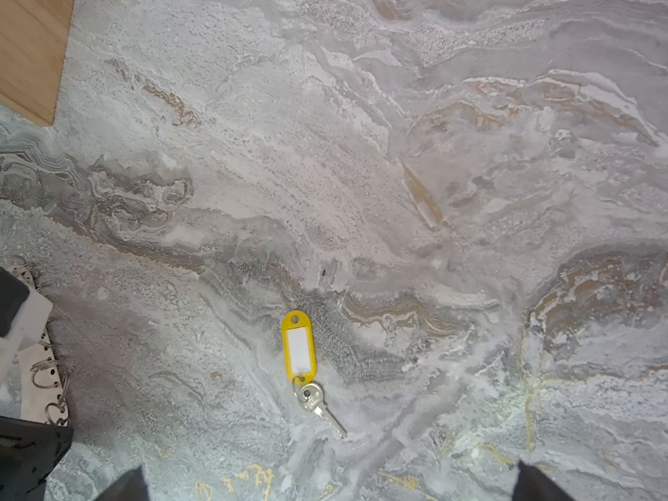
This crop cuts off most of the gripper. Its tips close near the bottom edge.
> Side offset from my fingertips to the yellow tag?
left by 0.019 m
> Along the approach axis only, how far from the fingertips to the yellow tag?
~0.155 m
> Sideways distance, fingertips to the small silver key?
left by 0.009 m
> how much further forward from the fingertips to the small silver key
~0.133 m
